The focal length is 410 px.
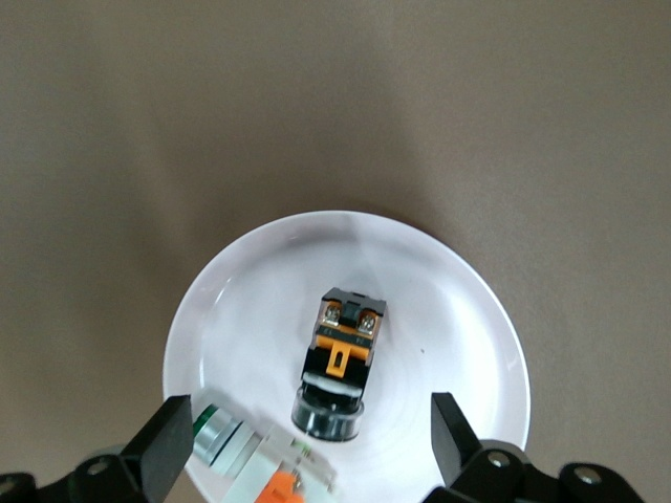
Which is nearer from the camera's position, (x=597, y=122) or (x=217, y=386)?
(x=597, y=122)

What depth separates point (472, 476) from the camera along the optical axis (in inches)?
3.83

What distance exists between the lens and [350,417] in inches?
7.17

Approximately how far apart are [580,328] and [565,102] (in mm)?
110

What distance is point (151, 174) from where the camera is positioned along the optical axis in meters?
0.229

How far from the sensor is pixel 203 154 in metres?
0.224

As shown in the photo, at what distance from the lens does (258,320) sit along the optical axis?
21.5 cm

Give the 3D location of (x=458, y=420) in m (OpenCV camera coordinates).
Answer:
(0.037, 0.052, 0.125)

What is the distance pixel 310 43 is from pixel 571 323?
19.4 cm

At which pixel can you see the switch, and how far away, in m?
[341,362], 0.179 m

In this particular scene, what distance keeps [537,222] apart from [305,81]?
13.8 centimetres

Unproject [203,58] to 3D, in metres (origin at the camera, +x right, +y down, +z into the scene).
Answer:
(-0.073, -0.107, 0.220)

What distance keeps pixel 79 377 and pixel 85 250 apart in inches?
3.08

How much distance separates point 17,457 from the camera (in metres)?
0.256

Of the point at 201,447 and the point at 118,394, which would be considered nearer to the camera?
the point at 201,447

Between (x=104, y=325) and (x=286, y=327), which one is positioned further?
(x=104, y=325)

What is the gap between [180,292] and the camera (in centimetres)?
23.0

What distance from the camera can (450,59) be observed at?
200 mm
